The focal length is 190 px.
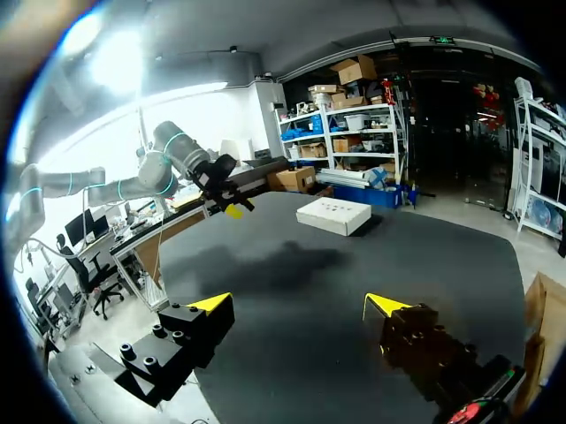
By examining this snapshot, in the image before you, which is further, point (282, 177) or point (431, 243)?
point (282, 177)

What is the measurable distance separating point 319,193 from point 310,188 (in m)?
0.154

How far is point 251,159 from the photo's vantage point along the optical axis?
3224 mm

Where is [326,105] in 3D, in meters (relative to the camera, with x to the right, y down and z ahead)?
(0.491, -1.948, 2.519)

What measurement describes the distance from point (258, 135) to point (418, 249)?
12.708 feet

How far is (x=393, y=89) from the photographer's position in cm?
177.5

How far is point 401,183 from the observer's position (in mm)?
2343

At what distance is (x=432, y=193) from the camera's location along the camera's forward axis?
2.491 meters

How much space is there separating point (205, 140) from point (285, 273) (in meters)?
3.412

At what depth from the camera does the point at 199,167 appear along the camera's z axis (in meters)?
0.429

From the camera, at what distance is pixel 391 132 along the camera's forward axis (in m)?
2.068

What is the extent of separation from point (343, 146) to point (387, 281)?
2.819 meters

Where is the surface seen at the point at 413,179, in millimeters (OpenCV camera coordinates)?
(1732, -688, 2301)

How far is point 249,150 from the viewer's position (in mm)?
3176

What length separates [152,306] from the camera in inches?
47.14

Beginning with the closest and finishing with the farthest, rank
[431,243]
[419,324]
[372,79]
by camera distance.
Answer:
[419,324]
[431,243]
[372,79]

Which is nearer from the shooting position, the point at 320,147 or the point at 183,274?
the point at 183,274

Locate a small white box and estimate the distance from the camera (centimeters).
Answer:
(333, 215), 55.1 centimeters
